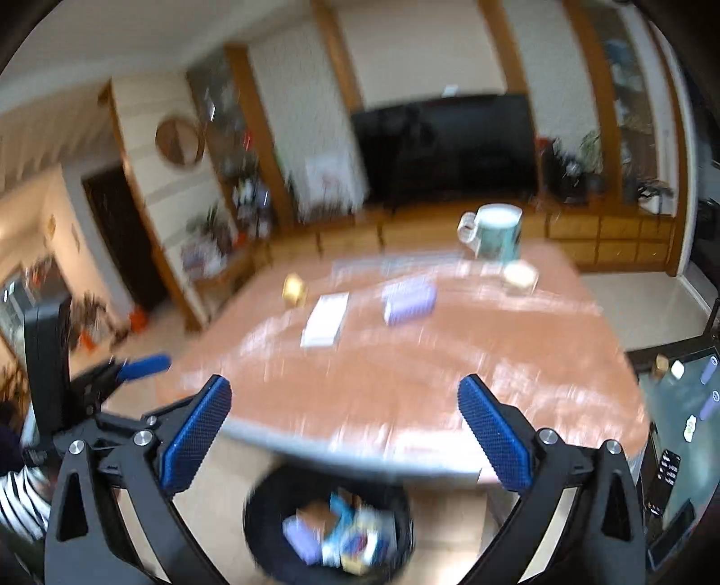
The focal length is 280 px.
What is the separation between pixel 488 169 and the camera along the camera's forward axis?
5.007 ft

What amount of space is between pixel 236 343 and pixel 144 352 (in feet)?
8.433

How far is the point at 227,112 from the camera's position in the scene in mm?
1854

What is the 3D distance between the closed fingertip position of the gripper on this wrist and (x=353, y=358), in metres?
0.222

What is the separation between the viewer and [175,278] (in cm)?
183.9

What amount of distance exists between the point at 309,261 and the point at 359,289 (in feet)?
0.717

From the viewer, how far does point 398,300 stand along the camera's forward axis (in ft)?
1.219

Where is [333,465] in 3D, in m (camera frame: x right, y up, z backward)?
(-0.012, -0.151, -0.228)

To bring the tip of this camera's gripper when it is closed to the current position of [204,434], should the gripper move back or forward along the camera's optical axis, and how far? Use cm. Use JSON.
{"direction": "back", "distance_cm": 4.7}

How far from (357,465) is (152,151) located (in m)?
2.397

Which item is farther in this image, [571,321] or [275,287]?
[275,287]

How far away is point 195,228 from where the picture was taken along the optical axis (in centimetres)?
196.5

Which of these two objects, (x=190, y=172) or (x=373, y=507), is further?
(x=190, y=172)

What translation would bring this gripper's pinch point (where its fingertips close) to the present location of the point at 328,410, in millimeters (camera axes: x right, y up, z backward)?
(-21, -81, -159)

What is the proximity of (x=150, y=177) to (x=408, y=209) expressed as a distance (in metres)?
1.970

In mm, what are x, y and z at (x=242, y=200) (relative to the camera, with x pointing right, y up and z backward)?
(-986, 974, -2356)

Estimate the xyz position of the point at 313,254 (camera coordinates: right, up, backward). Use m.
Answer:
(-0.252, 0.379, -2.080)

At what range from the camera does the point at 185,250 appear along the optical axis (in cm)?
183.0

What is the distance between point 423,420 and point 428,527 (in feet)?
1.194

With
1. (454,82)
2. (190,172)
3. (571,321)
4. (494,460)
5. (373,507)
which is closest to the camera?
(494,460)

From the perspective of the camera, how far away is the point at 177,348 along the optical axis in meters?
2.077

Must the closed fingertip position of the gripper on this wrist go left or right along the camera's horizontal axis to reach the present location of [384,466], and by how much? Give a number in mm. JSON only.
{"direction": "right", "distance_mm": 31}

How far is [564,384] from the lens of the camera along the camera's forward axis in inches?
8.48

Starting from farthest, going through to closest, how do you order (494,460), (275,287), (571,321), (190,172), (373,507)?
1. (190,172)
2. (275,287)
3. (373,507)
4. (571,321)
5. (494,460)

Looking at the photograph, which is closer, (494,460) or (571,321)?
(494,460)

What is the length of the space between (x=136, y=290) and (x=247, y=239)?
1.743 metres

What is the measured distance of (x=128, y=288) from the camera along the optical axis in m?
2.606
